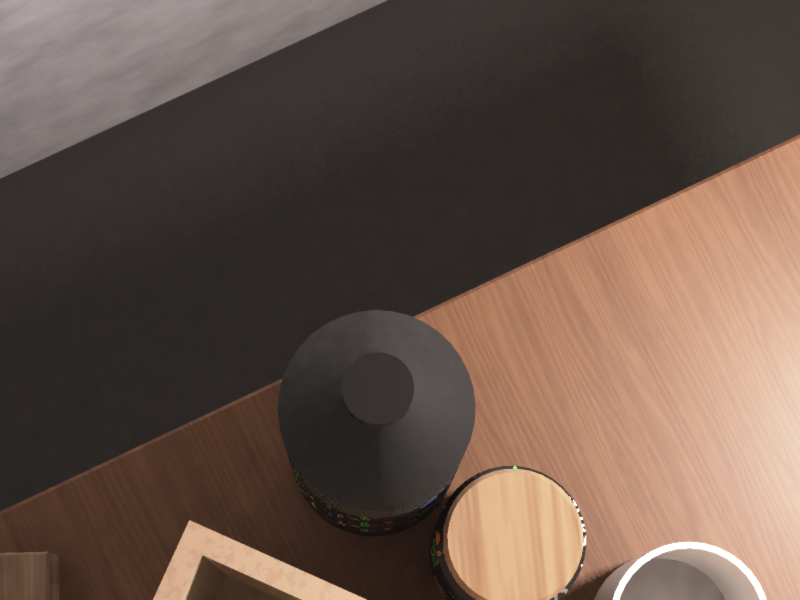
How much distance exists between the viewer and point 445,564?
1.238 meters

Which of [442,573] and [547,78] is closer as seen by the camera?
[442,573]

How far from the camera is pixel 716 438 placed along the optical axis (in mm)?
1382

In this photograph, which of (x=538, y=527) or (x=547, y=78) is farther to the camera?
(x=547, y=78)

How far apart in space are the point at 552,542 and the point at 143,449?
0.858 ft

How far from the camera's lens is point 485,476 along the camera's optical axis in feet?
4.029

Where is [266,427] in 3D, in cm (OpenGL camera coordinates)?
(-7.1, -6.8, -137.9)

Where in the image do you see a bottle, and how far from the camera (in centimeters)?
[375,420], 106.8 centimeters

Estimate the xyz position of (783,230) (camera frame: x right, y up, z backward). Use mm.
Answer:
(208, 38, -1399)

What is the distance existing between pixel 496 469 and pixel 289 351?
77.1cm

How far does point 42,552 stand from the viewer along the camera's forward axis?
1.320m

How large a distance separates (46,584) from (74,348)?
2.288 ft

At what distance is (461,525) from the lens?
1.223 meters

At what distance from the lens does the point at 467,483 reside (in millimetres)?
1245

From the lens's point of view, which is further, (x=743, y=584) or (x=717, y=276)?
(x=717, y=276)

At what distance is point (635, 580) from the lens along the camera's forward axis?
53.79 inches

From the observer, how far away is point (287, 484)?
137.5 cm

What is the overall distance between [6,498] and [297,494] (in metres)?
0.661
